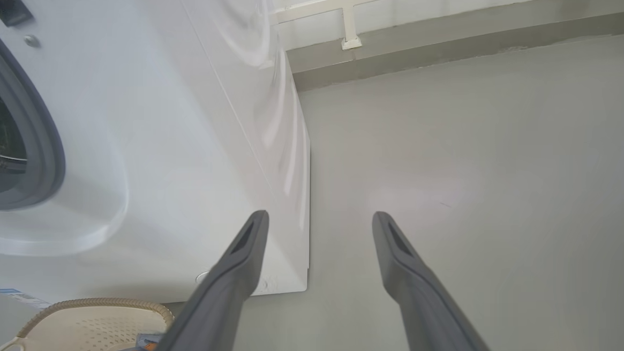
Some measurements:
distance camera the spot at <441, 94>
76 centimeters.
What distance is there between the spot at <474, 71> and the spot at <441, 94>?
15 centimeters.
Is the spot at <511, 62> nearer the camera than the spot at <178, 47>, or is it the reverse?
The spot at <178, 47>.
